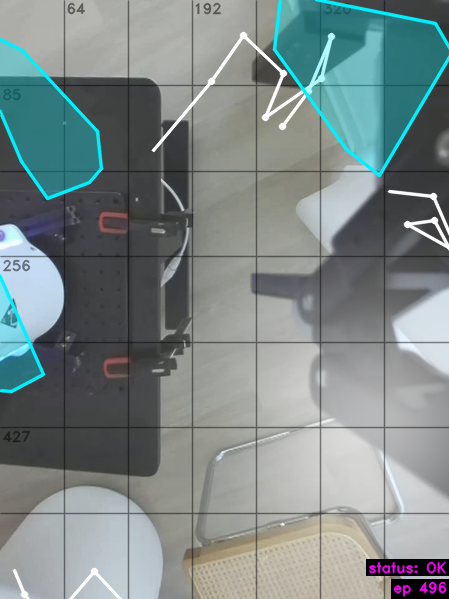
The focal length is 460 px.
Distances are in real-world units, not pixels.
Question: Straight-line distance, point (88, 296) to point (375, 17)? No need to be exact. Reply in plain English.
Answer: ~39 cm

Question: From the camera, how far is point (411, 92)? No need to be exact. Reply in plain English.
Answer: 8 cm from the camera.

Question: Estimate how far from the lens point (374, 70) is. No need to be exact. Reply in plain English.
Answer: It's roughly 81 cm from the lens.

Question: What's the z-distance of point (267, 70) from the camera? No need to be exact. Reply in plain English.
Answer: The depth is 15 cm.

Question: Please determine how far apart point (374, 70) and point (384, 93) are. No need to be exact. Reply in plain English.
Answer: They're about 85 cm apart.

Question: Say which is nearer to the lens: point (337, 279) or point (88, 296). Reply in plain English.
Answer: Closer: point (337, 279)

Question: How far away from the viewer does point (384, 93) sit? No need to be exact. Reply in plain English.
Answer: Its depth is about 9 cm.

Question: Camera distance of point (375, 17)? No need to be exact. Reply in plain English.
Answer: That's 9 cm.

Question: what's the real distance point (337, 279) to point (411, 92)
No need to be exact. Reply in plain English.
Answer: I'd say 4 cm.

